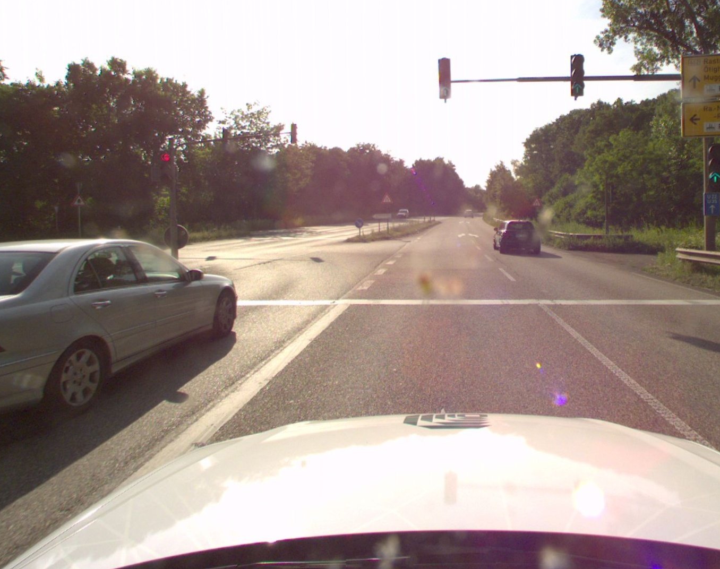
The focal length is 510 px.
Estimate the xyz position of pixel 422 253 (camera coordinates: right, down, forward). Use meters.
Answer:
(2.80, -1.33, 21.90)

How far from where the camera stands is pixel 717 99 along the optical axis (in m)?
12.4

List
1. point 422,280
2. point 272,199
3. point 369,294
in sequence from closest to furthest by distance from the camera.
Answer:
1. point 369,294
2. point 422,280
3. point 272,199

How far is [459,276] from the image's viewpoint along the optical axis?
1329 centimetres

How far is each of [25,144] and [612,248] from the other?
42.9 m

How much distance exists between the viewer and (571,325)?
6974 mm

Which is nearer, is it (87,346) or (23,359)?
(23,359)

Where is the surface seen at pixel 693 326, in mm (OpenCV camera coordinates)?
(4664, 610, 6680)

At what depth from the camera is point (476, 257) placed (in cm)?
1941

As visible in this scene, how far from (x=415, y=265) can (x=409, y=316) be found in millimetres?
8682

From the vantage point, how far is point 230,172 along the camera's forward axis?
186ft

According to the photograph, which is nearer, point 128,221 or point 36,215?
point 36,215

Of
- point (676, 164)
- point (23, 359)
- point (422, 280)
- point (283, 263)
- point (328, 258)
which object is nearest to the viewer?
point (23, 359)

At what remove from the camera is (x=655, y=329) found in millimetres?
6618

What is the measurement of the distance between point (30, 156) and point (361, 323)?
4211 cm

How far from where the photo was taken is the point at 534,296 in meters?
9.61

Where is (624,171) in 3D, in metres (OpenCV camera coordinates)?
(19.02, -7.84, 33.84)

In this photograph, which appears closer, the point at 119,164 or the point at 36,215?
the point at 36,215

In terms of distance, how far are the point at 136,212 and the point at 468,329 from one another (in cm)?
4417

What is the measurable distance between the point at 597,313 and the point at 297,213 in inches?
2373

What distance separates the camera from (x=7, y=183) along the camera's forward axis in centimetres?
4092

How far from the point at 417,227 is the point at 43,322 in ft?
144

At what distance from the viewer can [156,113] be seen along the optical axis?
1770 inches
